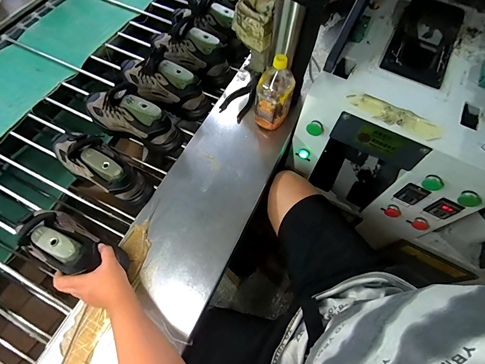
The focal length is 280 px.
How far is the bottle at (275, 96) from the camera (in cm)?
68.8
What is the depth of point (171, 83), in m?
0.756
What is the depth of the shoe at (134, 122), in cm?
74.4
